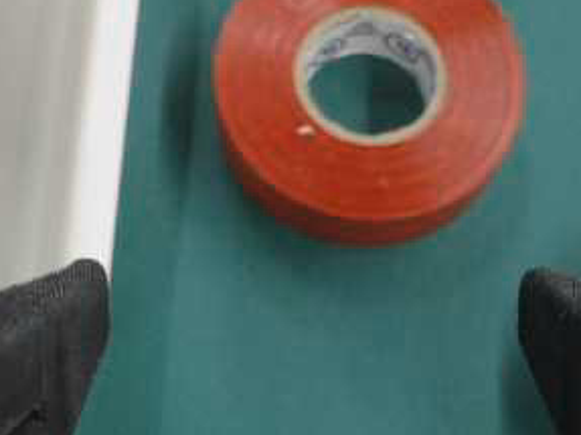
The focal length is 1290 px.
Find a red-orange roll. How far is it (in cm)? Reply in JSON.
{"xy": [391, 1], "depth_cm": 31.5}
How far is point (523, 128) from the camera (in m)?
0.33
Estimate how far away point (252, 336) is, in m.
0.30
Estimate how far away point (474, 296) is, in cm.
30.9
